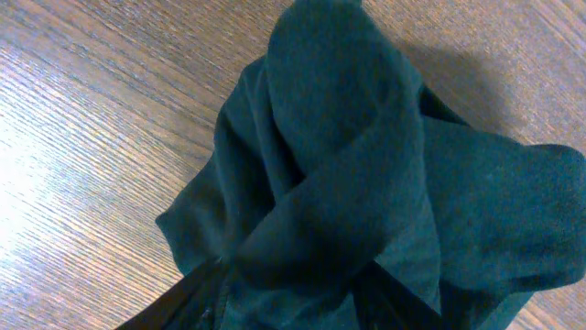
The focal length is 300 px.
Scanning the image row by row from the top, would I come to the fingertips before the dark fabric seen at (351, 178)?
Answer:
No.
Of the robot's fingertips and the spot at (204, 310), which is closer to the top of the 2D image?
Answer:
The robot's fingertips are nearer the top of the 2D image than the spot at (204, 310).
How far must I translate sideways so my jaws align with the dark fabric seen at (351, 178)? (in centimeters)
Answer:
Close to 1.6 cm to the right.
